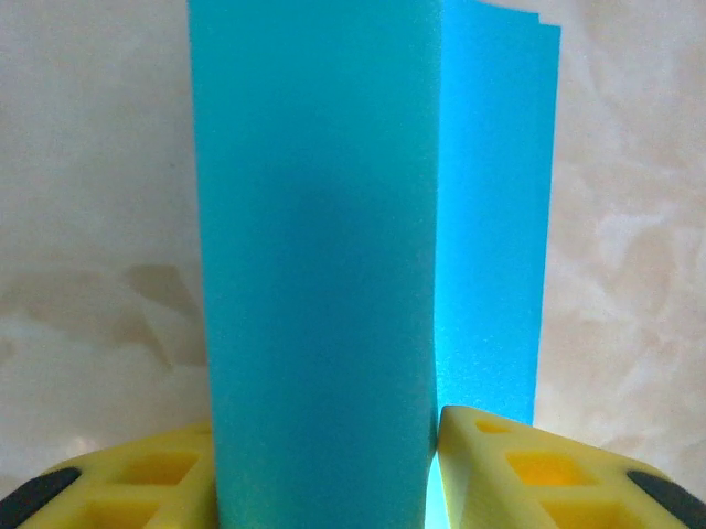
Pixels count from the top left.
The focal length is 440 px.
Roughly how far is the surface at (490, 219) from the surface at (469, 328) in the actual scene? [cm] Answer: roughly 2.5 cm
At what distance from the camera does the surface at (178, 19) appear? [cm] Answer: roughly 7.6 cm
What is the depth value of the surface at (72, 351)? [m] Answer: roughly 0.080 m
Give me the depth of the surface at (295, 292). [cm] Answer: roughly 5.0 cm
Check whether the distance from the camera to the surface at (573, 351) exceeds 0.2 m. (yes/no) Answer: no
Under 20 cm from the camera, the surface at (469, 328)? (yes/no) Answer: yes
